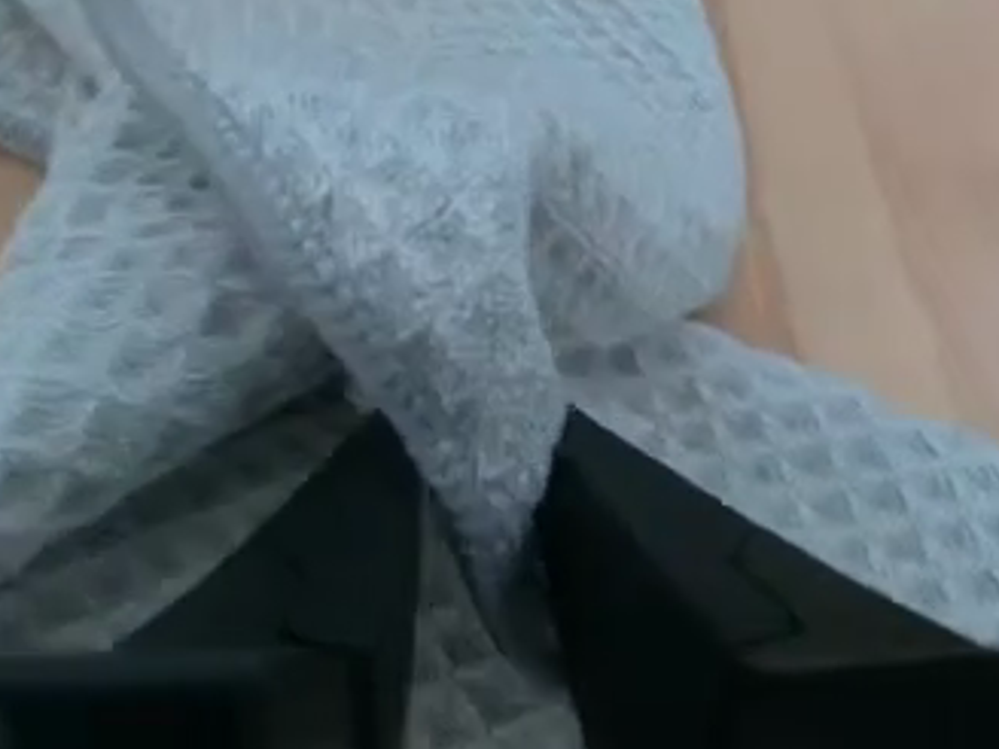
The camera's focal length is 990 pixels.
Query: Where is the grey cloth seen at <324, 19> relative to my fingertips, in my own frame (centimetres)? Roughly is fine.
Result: left: 2 / up: 4 / forward: 4
